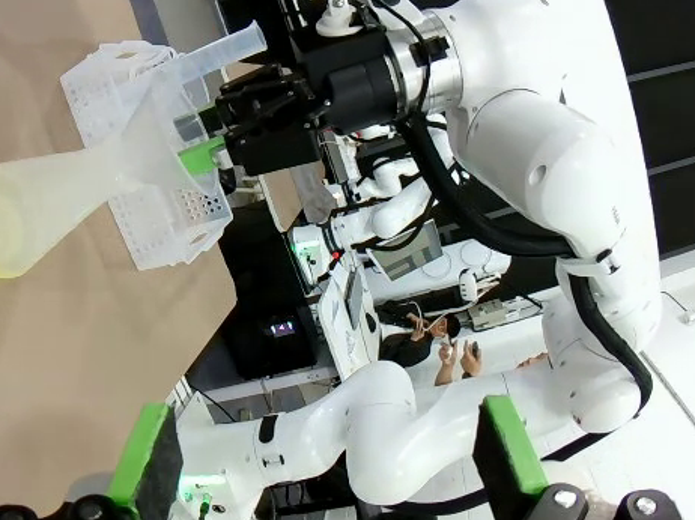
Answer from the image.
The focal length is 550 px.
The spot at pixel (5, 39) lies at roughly 482 millimetres from the camera.
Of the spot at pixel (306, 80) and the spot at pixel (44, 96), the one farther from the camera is the spot at pixel (44, 96).
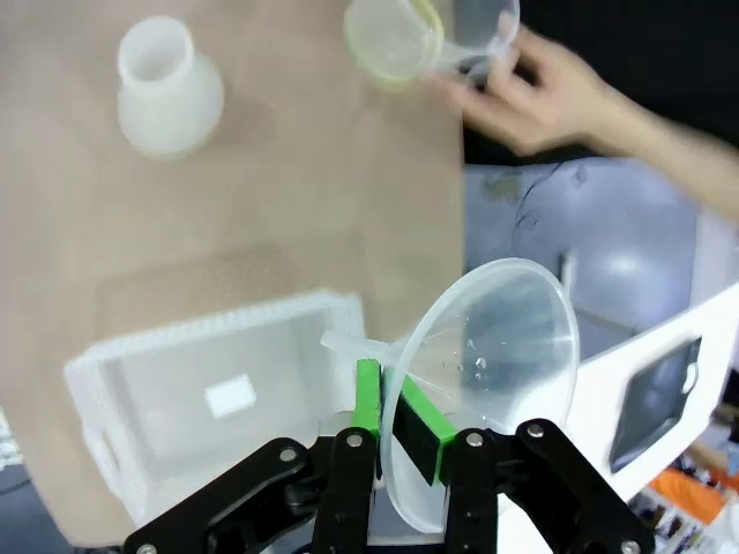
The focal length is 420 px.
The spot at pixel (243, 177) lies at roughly 394 millimetres from the camera.
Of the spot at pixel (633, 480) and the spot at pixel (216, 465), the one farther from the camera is the spot at pixel (633, 480).
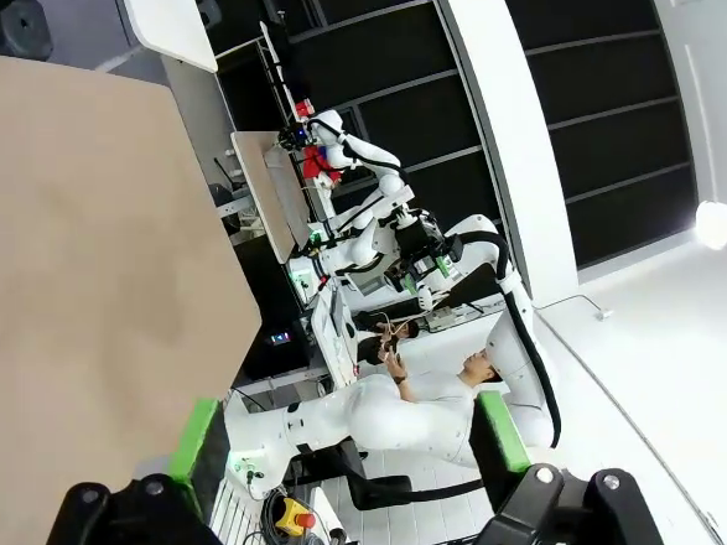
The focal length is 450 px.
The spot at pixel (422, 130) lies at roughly 4785 millimetres from the camera.
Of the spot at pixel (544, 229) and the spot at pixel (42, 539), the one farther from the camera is the spot at pixel (544, 229).
